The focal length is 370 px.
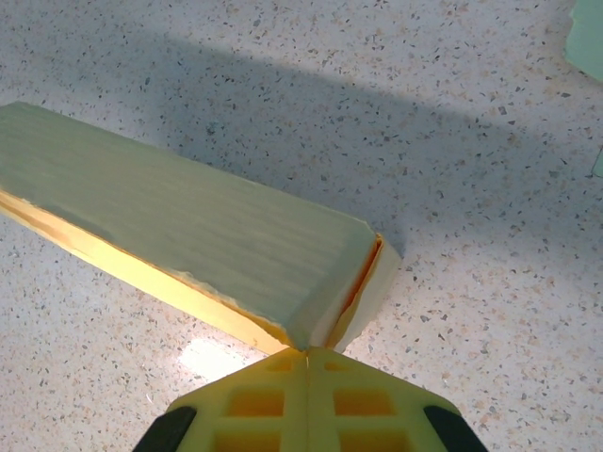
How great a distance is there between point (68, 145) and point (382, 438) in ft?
0.481

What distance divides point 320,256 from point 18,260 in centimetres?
28.3

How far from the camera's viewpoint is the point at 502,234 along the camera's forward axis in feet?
0.599

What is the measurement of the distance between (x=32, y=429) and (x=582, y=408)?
34.2 centimetres

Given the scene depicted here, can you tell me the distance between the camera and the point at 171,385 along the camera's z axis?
23.2 centimetres

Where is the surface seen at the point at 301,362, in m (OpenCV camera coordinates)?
(0.000, 0.029, 0.081)

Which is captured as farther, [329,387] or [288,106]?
[288,106]

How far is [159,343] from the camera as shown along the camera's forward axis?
0.775ft

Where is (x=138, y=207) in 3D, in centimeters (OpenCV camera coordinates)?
(-5.2, -0.7, 11.6)

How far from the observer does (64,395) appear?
256 mm

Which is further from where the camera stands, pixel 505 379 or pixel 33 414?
pixel 33 414

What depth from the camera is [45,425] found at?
0.850 ft

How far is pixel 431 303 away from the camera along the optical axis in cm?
19.1

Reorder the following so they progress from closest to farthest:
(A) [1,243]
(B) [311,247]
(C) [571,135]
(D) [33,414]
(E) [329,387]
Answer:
(E) [329,387] → (B) [311,247] → (C) [571,135] → (D) [33,414] → (A) [1,243]

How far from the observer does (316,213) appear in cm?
11.3

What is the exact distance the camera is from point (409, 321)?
193 millimetres

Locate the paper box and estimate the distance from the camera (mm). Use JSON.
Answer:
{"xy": [188, 235], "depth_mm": 107}

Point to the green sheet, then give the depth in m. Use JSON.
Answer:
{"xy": [589, 38], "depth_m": 0.164}

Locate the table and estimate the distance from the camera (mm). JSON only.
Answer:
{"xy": [452, 113], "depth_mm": 193}

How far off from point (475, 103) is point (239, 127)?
13.4cm
